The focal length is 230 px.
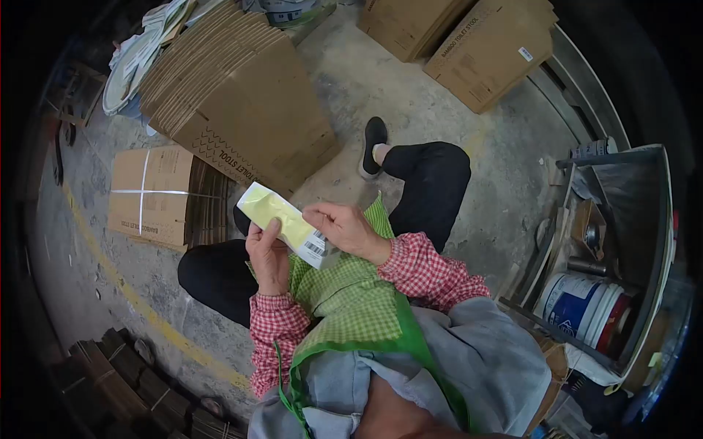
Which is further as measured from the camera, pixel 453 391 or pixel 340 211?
pixel 340 211

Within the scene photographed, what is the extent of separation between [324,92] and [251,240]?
69.0cm

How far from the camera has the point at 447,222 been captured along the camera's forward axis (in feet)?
1.430

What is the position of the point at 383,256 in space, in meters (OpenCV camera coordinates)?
(0.038, 0.046, 0.335)

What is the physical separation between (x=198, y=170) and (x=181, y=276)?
1.206 ft

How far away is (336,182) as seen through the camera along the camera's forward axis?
814 millimetres

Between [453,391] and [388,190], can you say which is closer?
[453,391]

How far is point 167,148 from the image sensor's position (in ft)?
1.605

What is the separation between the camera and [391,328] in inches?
9.98

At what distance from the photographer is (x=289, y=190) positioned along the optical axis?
2.538ft

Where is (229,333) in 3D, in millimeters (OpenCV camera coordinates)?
(-571, 478, 798)

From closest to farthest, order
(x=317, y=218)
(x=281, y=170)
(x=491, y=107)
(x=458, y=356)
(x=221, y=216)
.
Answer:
(x=458, y=356) → (x=317, y=218) → (x=281, y=170) → (x=221, y=216) → (x=491, y=107)

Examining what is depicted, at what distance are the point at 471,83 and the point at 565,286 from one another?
0.939m

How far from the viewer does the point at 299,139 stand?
604 mm

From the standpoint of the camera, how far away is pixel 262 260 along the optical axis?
331mm

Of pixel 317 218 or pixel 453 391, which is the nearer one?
pixel 453 391

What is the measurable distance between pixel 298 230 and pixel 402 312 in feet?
0.667

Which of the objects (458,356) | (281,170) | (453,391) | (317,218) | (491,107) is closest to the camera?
(453,391)

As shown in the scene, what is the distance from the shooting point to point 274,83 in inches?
15.83

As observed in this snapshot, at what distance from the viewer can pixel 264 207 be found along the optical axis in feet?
1.097

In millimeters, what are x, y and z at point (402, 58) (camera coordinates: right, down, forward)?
(196, -745, 783)

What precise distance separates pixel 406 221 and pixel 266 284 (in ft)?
0.979

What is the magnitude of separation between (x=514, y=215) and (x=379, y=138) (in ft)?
2.447
